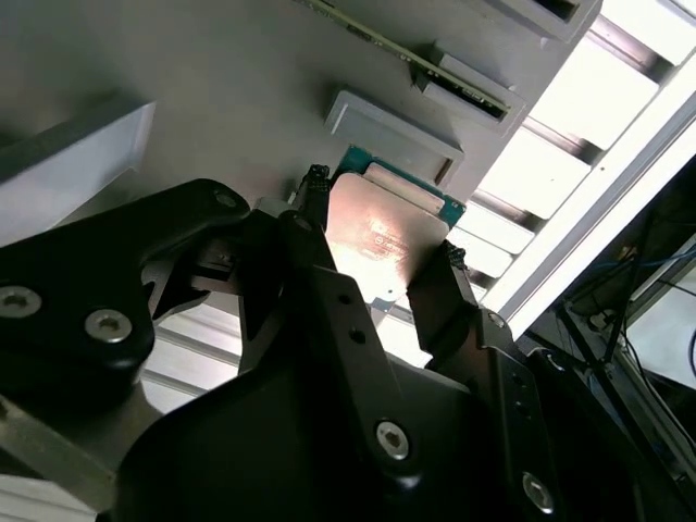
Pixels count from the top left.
1. Please tell me the depth of the spot at [376, 360] as seen from the camera. Answer in cm. Answer in JSON.
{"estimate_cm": 7.6}
2. Tell which is farther away: the spot at [223, 199] or the spot at [250, 136]. Answer in JSON.
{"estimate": "spot at [250, 136]"}
3. The spot at [281, 29] and the spot at [52, 252]: which of them is farther from the lens? Answer in JSON.
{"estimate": "spot at [281, 29]"}
4. checking depth order, the spot at [202, 293] or the spot at [346, 197] nearer the camera? Answer in JSON.
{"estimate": "spot at [202, 293]"}
5. I'd like to know the distance between the spot at [202, 293] and the spot at [223, 199]. Answer in cm. Answer in JSON.
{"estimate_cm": 2.3}
